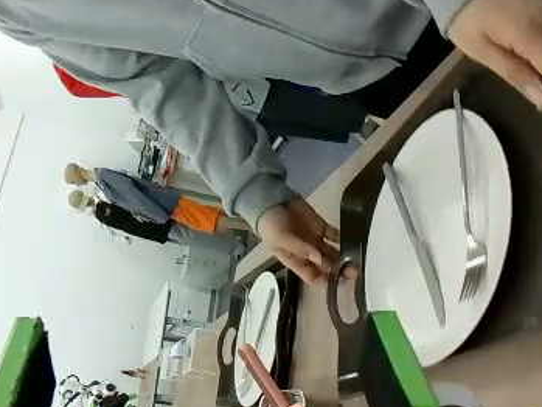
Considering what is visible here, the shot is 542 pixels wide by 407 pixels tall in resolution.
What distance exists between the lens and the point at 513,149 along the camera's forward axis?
47.0cm

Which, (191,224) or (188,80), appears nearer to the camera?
(188,80)

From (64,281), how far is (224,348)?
448.6 cm

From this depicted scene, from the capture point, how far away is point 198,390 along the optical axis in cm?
242.3

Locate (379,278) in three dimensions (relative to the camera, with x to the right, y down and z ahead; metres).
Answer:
(0.130, 0.090, 0.661)

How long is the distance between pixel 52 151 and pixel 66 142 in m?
0.18

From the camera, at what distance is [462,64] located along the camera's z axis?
1.843 feet

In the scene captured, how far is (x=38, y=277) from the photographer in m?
5.26

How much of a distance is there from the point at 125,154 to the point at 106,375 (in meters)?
2.33

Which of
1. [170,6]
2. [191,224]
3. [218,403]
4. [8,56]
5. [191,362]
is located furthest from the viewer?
[8,56]

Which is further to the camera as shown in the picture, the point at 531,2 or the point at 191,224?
the point at 191,224

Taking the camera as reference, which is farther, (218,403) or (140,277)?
(140,277)

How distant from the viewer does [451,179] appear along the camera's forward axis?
55.2 centimetres

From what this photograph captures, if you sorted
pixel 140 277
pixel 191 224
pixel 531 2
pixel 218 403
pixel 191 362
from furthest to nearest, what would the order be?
pixel 140 277 → pixel 191 224 → pixel 191 362 → pixel 218 403 → pixel 531 2

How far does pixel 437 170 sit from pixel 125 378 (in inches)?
197.86

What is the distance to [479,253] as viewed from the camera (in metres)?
0.48

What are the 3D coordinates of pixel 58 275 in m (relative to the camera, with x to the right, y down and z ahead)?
(-2.117, 0.741, 5.341)

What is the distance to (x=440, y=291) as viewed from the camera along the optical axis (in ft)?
1.76

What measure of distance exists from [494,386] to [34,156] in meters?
5.78

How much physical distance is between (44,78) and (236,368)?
4.88 meters

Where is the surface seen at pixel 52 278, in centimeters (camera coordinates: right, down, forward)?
(-217.5, 77.2, 531.2)

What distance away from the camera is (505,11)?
1.235 feet

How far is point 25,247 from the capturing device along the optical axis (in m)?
5.28
